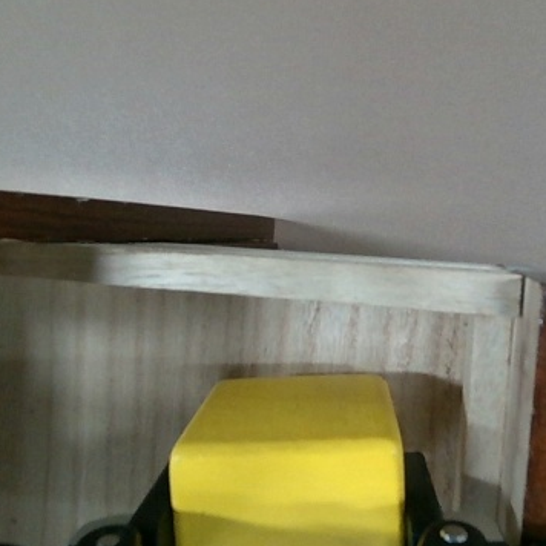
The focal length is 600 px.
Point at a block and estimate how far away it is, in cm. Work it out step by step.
Pixel: (287, 485)
Edge pixels: (171, 502), (404, 502)
Span in the image = 404 - 171 = 233 px
Actual span ≈ 5.1 cm
Depth = focal length · actual span / span in the image = 600 · 5.1 / 233 = 13.1 cm
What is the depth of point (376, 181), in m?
0.315
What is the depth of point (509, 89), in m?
0.298
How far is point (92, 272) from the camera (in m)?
0.133
